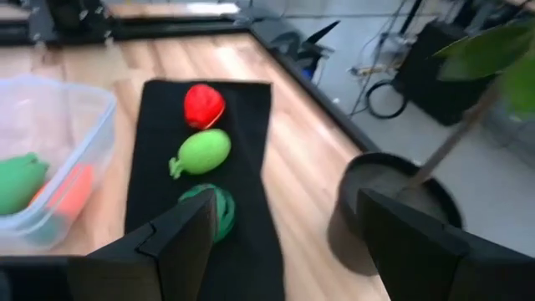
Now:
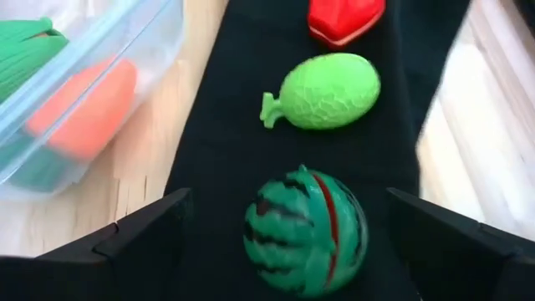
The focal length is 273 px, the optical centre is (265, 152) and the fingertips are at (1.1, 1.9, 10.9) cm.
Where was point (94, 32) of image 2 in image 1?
[80, 149]
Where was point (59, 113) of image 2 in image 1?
[58, 198]
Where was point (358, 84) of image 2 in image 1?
[219, 144]
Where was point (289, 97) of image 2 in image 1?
[185, 157]
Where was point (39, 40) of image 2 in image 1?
[29, 166]
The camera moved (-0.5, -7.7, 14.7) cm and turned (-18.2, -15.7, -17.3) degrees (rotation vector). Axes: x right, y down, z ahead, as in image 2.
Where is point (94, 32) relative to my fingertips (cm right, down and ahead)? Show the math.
Match in image 1: (80, 149)
Lens distortion: small
Without the rotation = (80, 149) rotated by (18.2, 15.7, 17.3) degrees = (185, 23)
Parallax in x = 185 − 94 = 91 px
Pixels from centre = 185 − 265 = -80 px
Depth = (focal length × move right − pixels from centre × move ahead) ÷ parallax = (273 × (-0.5) − (-80) × 14.7) ÷ 91 = (-136.5 − (-1176)) ÷ 91 = 1039.5 ÷ 91 = 11.4 cm
Right of the camera = (x − centre x) × depth ÷ focal length = (94 − 265) × 11.4 ÷ 273 = -7.1 cm
Down from the camera = (y − centre y) × depth ÷ focal length = (32 − 152) × 11.4 ÷ 273 = -5.0 cm
From the fingertips = (right, down, depth) − fingertips = (-7.1, -5.0, 11.4) − (1.1, 1.9, 10.9) = (-8.2, -6.9, 0.5) cm
Is that point where the fingertips would close? no
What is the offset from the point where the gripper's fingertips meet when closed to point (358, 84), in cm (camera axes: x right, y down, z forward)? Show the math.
Match in image 1: (219, 144)
Lens distortion: small
Without the rotation = (219, 144) rotated by (18.2, 15.7, 17.3) degrees = (312, 52)
Parallax in x = 312 − 358 = -46 px
Pixels from centre = 312 − 265 = 47 px
Depth = (focal length × move right − pixels from centre × move ahead) ÷ parallax = (273 × (-0.5) − 47 × 14.7) ÷ (-46) = (-136.5 − 690.9) ÷ (-46) = -827.4 ÷ (-46) = 18.0 cm
Right of the camera = (x − centre x) × depth ÷ focal length = (358 − 265) × 18.0 ÷ 273 = 6.1 cm
Down from the camera = (y − centre y) × depth ÷ focal length = (84 − 152) × 18.0 ÷ 273 = -4.5 cm
From the fingertips = (right, down, depth) − fingertips = (6.1, -4.5, 18.0) − (1.1, 1.9, 10.9) = (5.0, -6.4, 7.1) cm
Is that point where the fingertips would close? no
